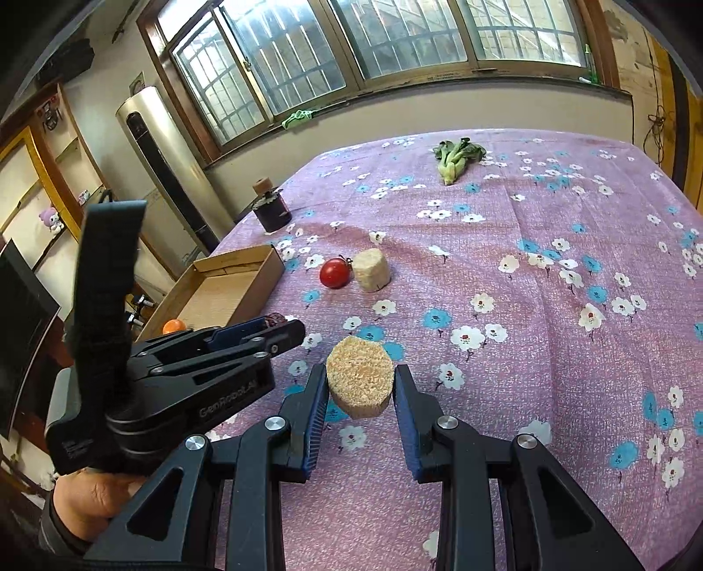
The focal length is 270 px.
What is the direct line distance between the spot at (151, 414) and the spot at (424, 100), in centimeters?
137.9cm
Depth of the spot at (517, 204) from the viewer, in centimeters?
28.4cm
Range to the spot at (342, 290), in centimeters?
28.4cm
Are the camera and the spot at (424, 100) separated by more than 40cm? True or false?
true
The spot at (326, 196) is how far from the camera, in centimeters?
47.8cm
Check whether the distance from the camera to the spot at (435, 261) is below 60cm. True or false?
true
